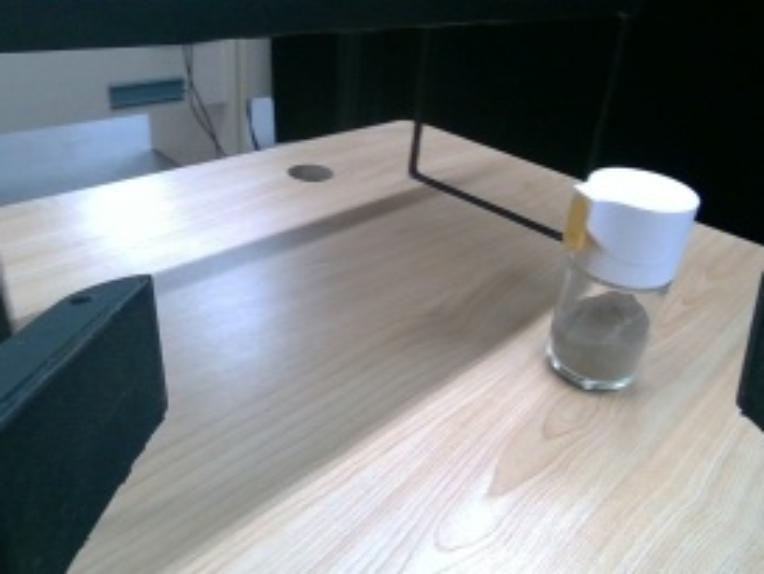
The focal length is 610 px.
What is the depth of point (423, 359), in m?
0.424
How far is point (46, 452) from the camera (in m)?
0.063
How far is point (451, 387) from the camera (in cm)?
39.9
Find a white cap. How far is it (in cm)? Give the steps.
Pixel: (633, 205)
Opposite edges: (571, 207), (683, 245)
Apparent size = √((683 - 571)² + (245 - 207)²) = 118 px
Real size ≈ 6.5 cm
Distance from the camera = focal length · real size / apparent size = 610 · 6.5 / 118 = 33.6 cm
